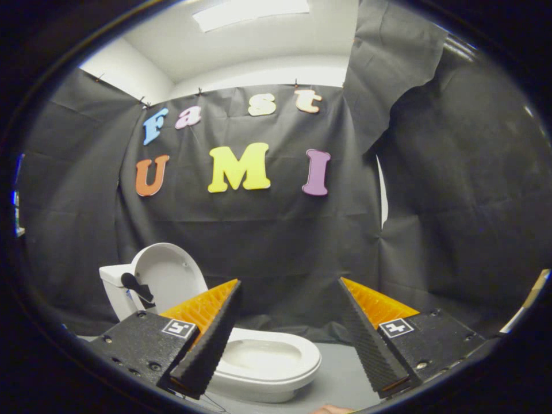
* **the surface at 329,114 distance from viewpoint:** 111.1 cm.
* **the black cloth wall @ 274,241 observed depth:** 110.4 cm.
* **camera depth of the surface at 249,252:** 111.0 cm.
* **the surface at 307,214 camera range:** 109.5 cm.
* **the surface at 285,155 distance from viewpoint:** 111.1 cm.
